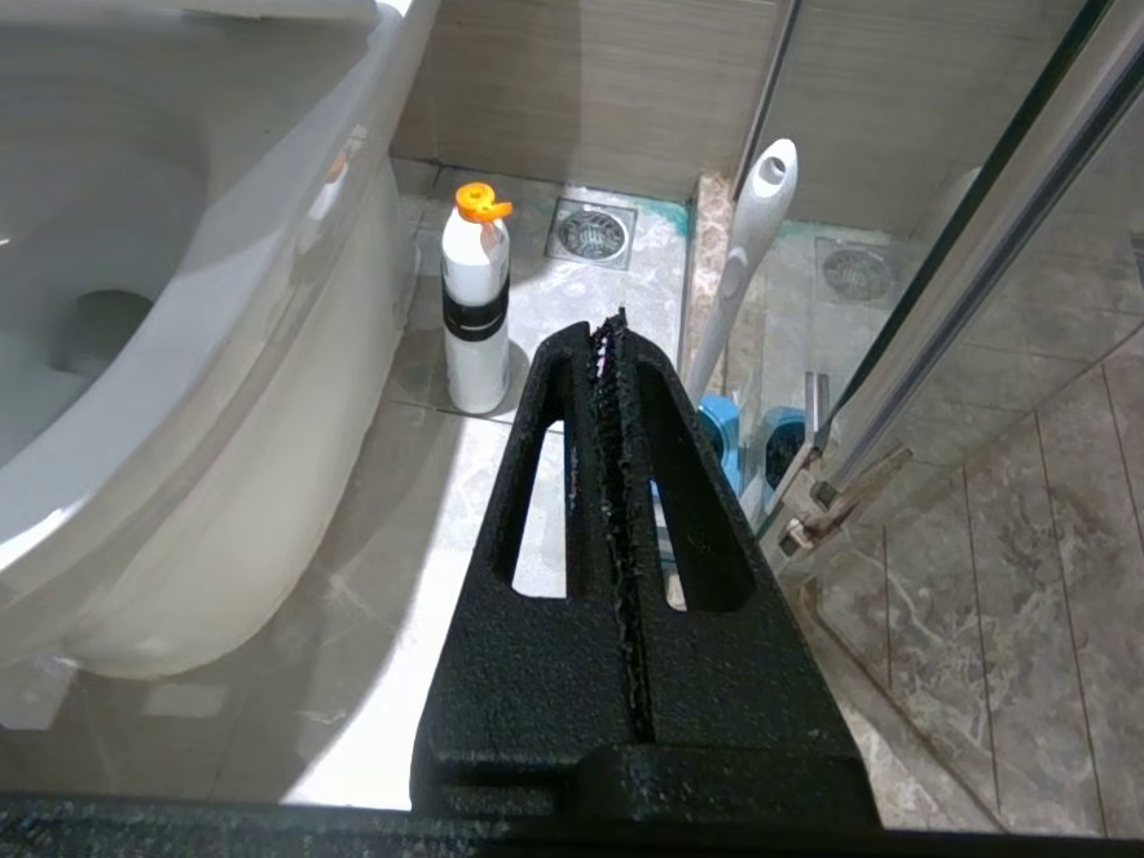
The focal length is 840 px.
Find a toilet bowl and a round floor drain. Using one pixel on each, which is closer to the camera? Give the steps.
Toilet bowl: at (48, 247), depth ≈ 58.5 cm
Round floor drain: at (589, 234), depth ≈ 94.3 cm
Depths: 58.5 < 94.3
Closer to the camera: toilet bowl
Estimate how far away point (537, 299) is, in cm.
89.2
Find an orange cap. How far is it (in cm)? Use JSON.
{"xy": [474, 199], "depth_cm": 61.1}
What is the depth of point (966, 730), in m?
0.65
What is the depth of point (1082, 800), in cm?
63.7
